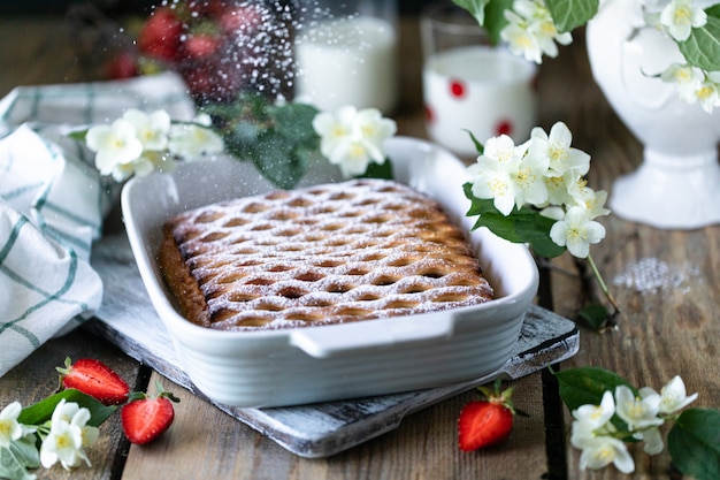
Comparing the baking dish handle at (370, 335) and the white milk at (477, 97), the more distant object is the white milk.
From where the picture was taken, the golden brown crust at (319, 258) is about 1.045 meters away.
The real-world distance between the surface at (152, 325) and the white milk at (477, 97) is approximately 0.430 meters.
